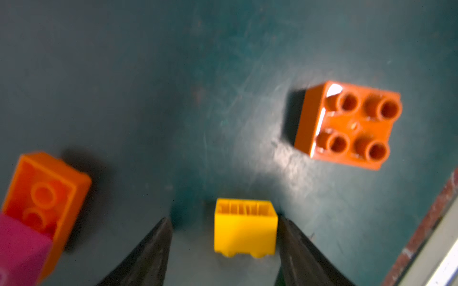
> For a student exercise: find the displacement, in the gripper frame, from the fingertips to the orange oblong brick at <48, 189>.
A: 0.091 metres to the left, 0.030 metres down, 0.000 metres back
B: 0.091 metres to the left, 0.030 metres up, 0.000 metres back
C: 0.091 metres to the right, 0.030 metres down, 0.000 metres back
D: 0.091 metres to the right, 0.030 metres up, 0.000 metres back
B
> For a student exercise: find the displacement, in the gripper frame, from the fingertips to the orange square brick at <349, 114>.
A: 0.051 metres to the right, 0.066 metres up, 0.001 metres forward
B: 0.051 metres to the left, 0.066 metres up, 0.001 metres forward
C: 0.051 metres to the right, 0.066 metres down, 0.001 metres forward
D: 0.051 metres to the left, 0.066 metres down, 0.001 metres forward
A
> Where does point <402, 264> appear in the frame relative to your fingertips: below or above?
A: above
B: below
B
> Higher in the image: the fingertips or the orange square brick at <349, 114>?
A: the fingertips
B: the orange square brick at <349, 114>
B
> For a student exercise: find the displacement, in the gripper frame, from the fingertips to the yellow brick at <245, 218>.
0.009 metres to the right, 0.020 metres up, 0.009 metres back
